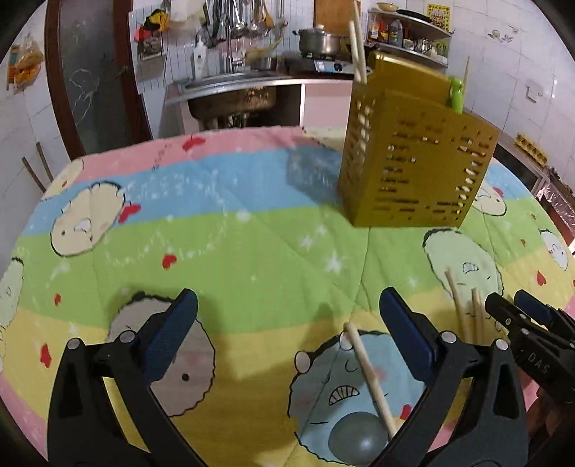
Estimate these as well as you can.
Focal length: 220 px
Question: checking depth order, the point at (376,299) or the point at (422,316) nearer the camera?
Answer: the point at (422,316)

Question: Does the point at (380,272) appear deeper in the image than the point at (275,132)? Write 1 for yes and 0 for no.
Answer: 0

Question: Looking at this photo, what's the depth of the point at (403,202)? Roughly is fine.
Answer: roughly 0.19 m

Question: Camera-to-point at (444,296) range? Roughly is fine.
Answer: roughly 0.15 m

Question: How far from the point at (380,272) is the point at (444,296)? Roughly is fine.
Answer: roughly 0.07 m

